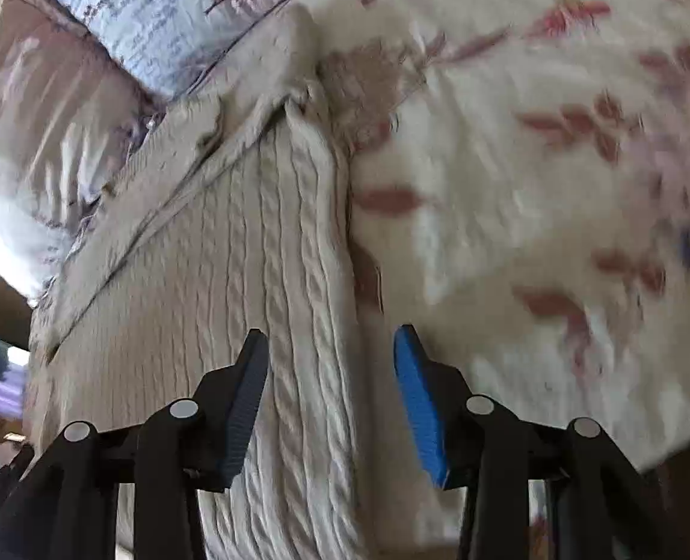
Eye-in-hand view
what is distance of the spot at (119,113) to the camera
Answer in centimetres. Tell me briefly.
Roughly 37.8cm.
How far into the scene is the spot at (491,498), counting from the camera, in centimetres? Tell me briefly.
5.5cm, roughly.
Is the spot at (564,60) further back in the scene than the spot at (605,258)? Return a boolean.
true
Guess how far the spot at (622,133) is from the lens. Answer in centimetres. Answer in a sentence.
The depth is 9.7cm.
